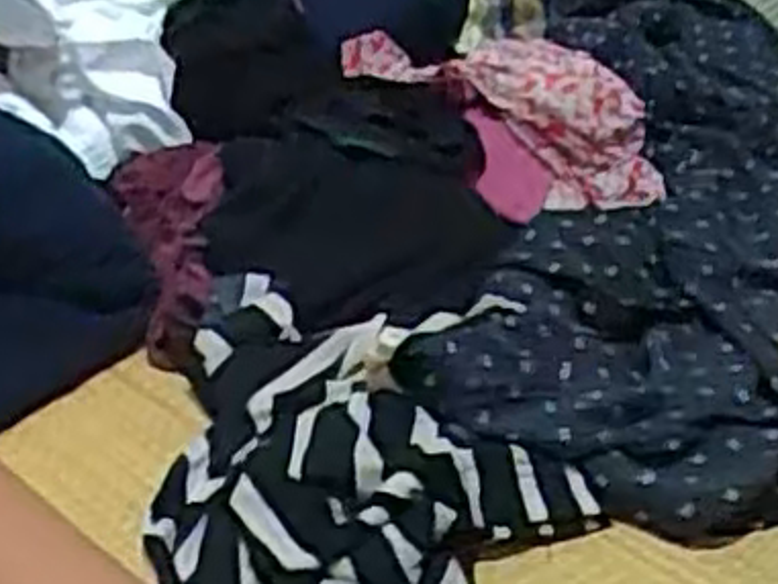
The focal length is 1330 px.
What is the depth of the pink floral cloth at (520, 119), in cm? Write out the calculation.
Edges: (345, 76), (626, 82)
True span ≈ 22.4 cm
Apparent span = √((626 - 345)² + (82 - 76)²) = 281 px
Distance from the camera = focal length × true span / apparent span = 1330 × 22.4 / 281 = 106.0 cm
